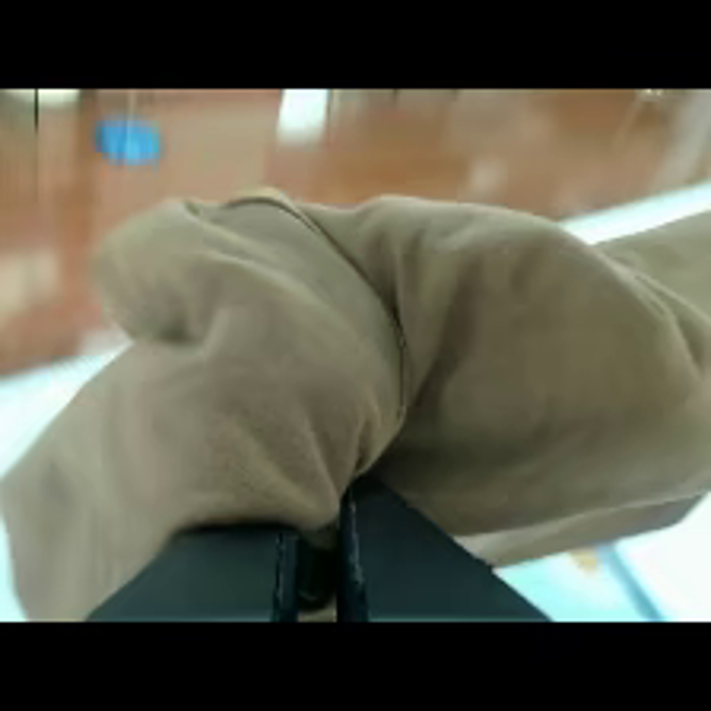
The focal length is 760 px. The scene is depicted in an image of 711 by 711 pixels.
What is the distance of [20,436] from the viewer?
0.783 m

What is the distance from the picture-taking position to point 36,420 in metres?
0.800
